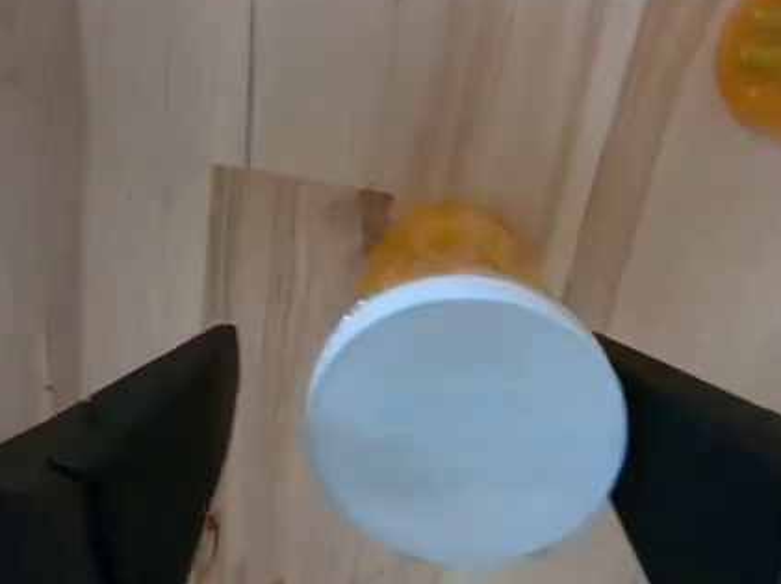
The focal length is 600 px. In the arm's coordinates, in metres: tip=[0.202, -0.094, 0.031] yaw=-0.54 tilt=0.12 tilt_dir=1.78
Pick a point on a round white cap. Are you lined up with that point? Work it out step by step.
Round white cap: at (468, 406)
Spot straight below the gripper: (413, 362)
Error right in the image: about 0.007 m
Error up in the image: about 0.006 m, ignoring height (the point only appears below the landing spot because of the viewpoint)
Image right, in the arm's axes = (cos(yaw), sin(yaw)) = (cos(-0.54), sin(-0.54)) = (0.858, -0.514)
Image up, in the arm's axes = (-sin(yaw), cos(yaw)) = (0.514, 0.858)
Move = error right * image right + error up * image up = 0.007 * (0.858, -0.514) + 0.006 * (0.514, 0.858) = (0.009, 0.002) m
Target = tip + move = (0.202, -0.094) + (0.009, 0.002) = (0.211, -0.092) m
Distance to move = sqrt(0.009^2 + 0.002^2) = 0.009 m
Lined up (within 0.02 m)? 0.009 < 0.02, so yes
